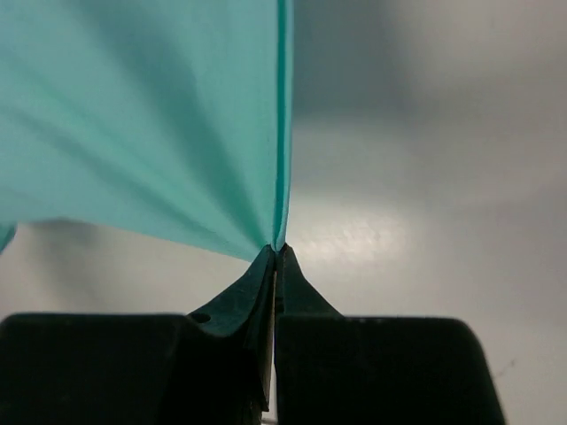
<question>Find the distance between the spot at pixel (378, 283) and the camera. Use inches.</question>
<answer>Maybe 10.8 inches.</answer>
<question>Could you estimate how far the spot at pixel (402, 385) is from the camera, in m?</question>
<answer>Depth: 0.030 meters.</answer>
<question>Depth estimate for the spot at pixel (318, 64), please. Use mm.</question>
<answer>Approximately 261 millimeters.</answer>
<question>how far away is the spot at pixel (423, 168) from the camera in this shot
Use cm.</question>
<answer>It's about 24.1 centimeters away.</answer>
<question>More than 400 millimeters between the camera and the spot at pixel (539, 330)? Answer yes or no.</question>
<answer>no</answer>
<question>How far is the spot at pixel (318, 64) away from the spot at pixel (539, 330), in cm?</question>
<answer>Close to 24.0 centimeters.</answer>
